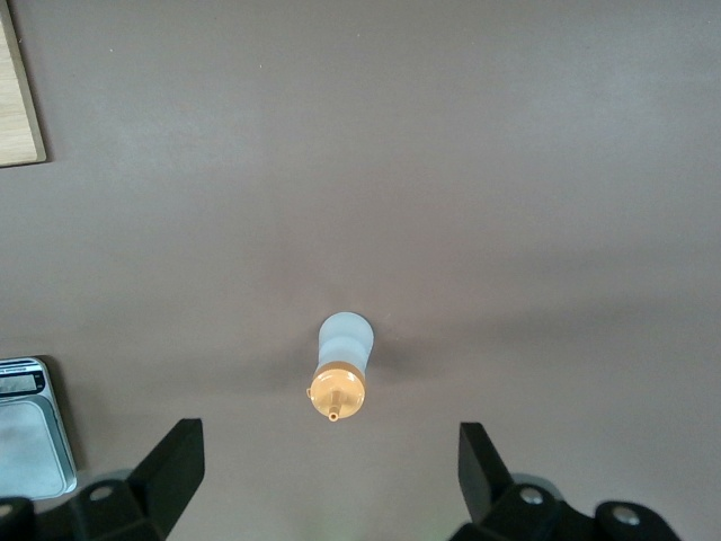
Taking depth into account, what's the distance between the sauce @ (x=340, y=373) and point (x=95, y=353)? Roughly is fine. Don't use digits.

Thirty-eight centimetres

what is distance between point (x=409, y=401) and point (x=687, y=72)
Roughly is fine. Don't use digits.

Fifty-two centimetres

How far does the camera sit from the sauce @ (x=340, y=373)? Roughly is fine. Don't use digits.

Forty-two centimetres

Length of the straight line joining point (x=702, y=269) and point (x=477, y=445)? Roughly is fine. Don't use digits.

Fifty-eight centimetres

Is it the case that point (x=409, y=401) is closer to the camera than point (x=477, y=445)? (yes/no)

No

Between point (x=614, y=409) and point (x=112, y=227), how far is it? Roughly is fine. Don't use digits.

Seventy-one centimetres

